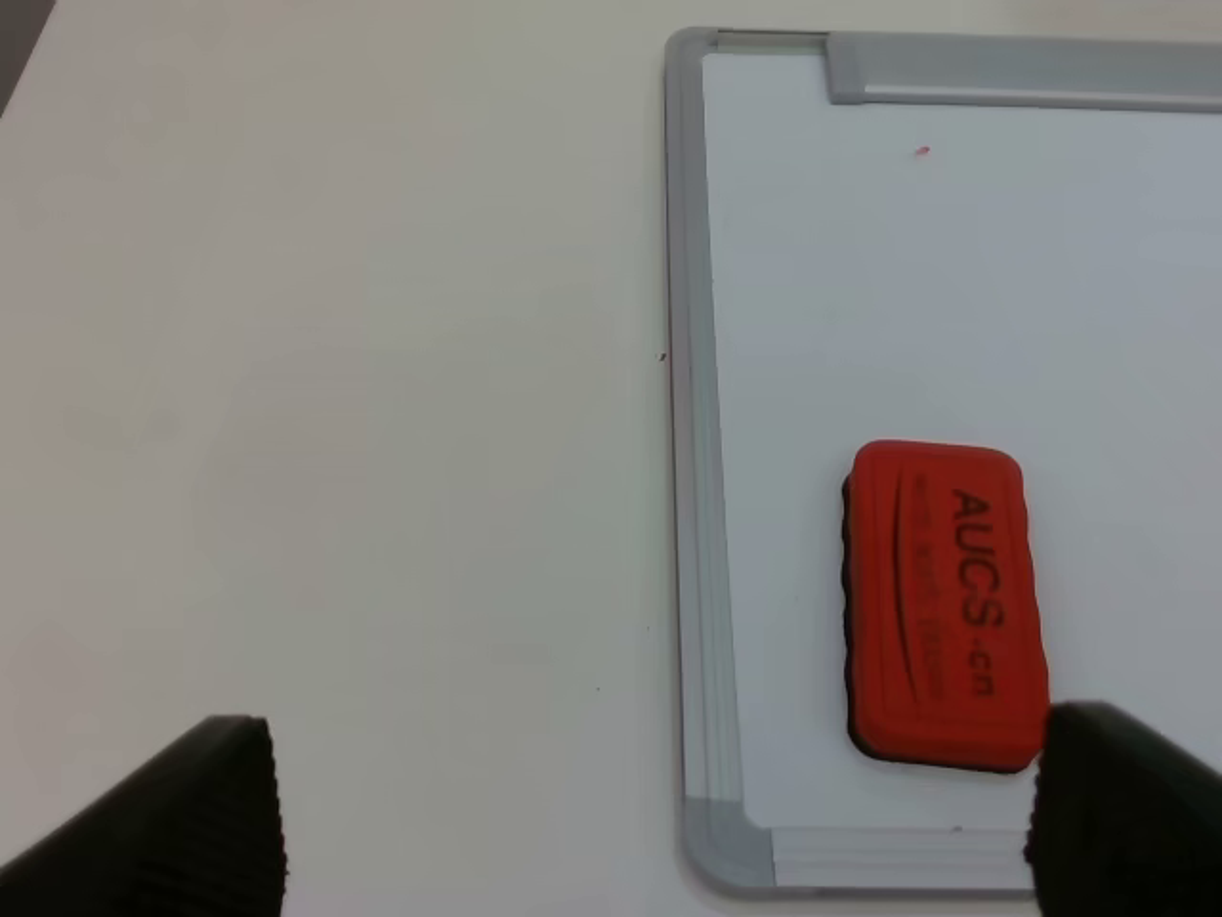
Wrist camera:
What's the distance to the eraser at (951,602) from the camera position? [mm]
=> ~373 millimetres
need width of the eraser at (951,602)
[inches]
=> ~2.4 inches
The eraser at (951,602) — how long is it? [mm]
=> ~110 millimetres
